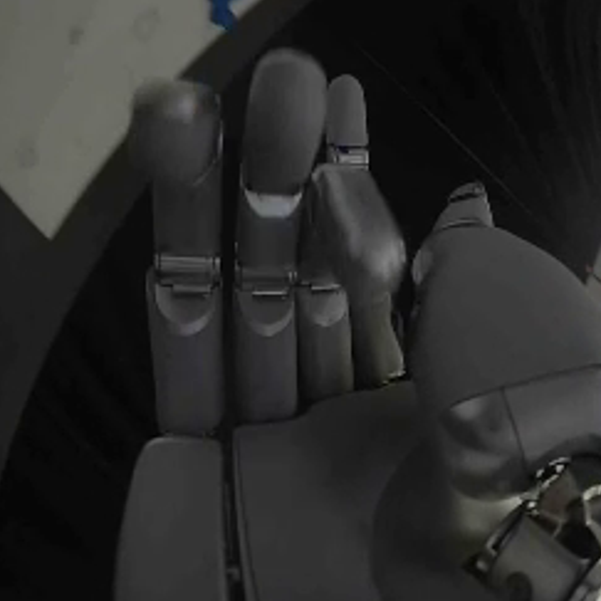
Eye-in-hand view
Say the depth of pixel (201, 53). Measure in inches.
Around 14.1 inches

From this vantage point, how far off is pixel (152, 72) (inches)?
Around 11.8 inches

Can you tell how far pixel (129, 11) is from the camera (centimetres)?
Around 21.5 centimetres

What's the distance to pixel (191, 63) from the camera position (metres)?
Around 0.353 metres

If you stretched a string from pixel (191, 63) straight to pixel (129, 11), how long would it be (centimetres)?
Around 14.5 centimetres

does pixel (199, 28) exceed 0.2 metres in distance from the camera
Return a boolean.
True

